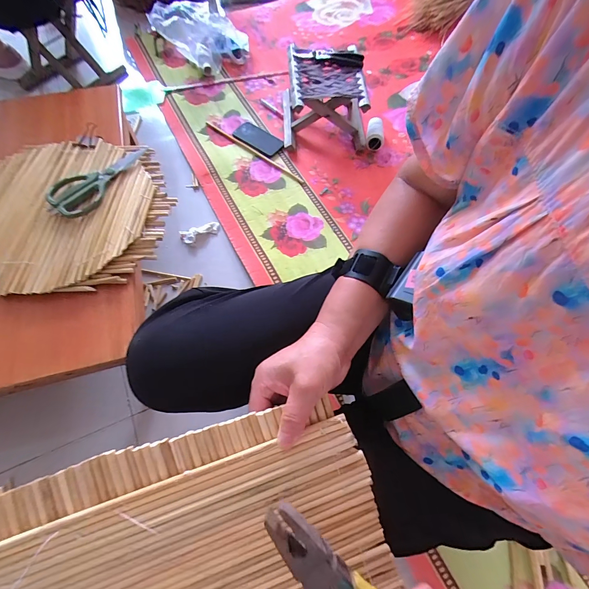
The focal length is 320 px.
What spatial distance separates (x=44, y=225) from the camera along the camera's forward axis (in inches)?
21.86

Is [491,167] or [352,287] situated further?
[352,287]

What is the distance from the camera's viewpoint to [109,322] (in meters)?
0.51

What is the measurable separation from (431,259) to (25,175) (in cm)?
73.4

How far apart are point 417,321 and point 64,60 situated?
1.46m

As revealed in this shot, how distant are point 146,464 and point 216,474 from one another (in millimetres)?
59

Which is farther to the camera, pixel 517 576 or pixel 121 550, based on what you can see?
pixel 517 576

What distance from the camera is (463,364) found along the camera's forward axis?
266 millimetres

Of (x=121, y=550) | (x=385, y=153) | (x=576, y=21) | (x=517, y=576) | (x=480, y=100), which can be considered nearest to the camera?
(x=576, y=21)

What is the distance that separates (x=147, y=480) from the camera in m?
0.27

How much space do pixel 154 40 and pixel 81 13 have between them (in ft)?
0.75

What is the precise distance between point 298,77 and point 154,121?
476 millimetres

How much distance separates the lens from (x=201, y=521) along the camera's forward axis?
264mm

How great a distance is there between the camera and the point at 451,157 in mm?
262

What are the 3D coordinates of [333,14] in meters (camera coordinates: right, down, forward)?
(0.157, -1.117, 1.257)

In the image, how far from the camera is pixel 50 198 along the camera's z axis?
1.866ft

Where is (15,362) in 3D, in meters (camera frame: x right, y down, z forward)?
(-0.427, 0.103, 0.483)

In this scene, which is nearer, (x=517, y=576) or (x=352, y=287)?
(x=352, y=287)

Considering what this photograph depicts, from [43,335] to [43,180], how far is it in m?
0.30

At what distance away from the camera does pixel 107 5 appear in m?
1.27

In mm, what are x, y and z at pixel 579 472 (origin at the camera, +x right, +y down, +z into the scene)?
(175, 109, 194)

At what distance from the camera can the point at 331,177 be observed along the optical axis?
3.075 ft

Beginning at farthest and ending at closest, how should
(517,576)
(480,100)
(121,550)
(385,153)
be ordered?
(385,153), (517,576), (121,550), (480,100)
